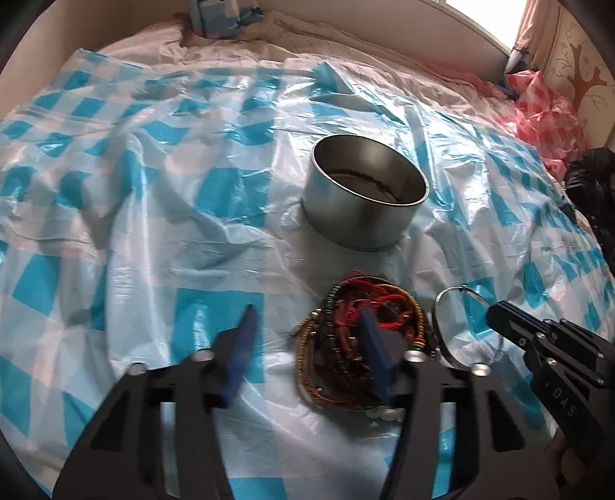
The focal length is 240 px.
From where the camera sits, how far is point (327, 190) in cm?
15.4

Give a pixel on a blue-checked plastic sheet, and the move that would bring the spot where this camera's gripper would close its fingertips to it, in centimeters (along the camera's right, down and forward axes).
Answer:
[154,238], offset (-10.5, -4.3, 1.0)

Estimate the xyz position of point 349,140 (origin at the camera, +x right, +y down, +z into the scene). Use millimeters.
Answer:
(40, -101, 198)

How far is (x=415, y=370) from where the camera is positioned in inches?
2.63

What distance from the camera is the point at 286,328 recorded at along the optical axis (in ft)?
0.44

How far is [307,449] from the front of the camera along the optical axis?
8.2cm

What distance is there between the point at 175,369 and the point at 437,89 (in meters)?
0.88

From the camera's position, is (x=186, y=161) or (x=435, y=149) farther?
(x=435, y=149)

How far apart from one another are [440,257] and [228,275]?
6.49 inches

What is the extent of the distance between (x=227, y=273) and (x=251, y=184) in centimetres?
8.3

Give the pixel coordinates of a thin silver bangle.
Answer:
(462,327)

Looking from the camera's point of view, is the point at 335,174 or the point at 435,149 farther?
the point at 435,149

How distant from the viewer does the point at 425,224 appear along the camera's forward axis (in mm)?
190

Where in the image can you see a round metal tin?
[364,196]

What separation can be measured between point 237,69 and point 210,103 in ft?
0.61

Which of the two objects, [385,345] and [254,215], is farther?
[254,215]

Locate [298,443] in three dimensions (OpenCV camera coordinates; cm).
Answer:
(-0.3, 9.0, 8.4)

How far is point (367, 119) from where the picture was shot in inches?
12.58

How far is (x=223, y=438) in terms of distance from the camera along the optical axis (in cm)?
8.1

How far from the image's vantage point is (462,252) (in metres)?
0.18
